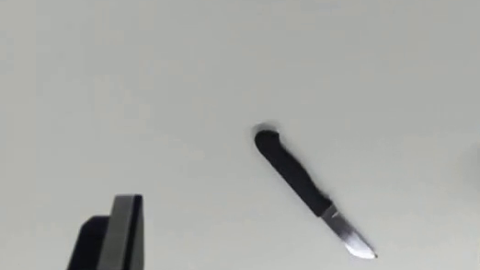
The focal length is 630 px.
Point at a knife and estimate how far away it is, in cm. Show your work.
Position in the image: (294, 172)
Edges: (256, 126), (365, 258)
Span in the image = sqrt((365 - 256)**2 + (258 - 126)**2) = 171 px
Actual span ~ 17.4 cm
Depth = focal length * actual span / span in the image = 630 * 17.4 / 171 = 64.1 cm
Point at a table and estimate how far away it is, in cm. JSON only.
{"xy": [124, 41], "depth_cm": 57.3}
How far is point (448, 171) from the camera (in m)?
0.593
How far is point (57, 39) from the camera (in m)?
0.576
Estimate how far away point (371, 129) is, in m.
0.584
